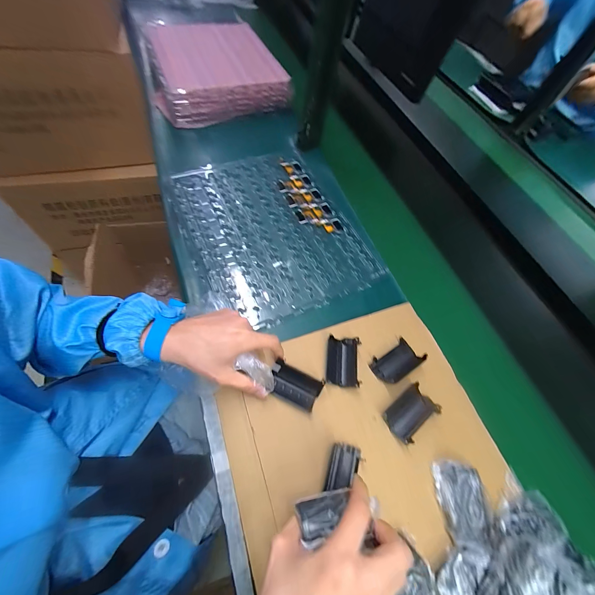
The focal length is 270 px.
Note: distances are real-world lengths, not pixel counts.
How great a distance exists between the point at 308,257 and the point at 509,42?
129.0 cm

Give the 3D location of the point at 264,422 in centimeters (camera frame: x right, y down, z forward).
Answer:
(-4.3, 16.2, 35.0)

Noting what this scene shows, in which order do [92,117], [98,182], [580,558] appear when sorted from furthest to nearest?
[98,182]
[92,117]
[580,558]

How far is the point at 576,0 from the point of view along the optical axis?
0.948 m

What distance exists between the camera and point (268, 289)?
0.443m

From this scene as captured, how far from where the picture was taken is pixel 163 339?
31.3 centimetres

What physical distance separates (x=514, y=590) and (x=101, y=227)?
987 millimetres

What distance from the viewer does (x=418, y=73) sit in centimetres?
95.0

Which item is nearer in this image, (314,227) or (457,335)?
(314,227)

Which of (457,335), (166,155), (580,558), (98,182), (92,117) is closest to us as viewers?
(580,558)

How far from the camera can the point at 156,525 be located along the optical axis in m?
0.378

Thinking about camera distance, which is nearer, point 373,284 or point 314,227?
point 373,284

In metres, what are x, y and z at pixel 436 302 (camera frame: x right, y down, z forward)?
(0.533, 0.020, 1.032)

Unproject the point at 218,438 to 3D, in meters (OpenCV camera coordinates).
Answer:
(-0.099, 0.178, 0.342)

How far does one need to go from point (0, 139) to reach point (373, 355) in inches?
38.78

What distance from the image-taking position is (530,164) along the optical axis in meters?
0.855

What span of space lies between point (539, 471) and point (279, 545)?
1078mm

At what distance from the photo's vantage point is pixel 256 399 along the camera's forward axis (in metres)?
0.359

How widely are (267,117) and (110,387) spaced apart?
2.291 ft

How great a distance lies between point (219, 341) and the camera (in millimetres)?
314

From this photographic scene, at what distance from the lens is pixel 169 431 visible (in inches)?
17.33

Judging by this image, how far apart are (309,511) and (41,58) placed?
38.55 inches

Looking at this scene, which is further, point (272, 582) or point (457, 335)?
point (457, 335)
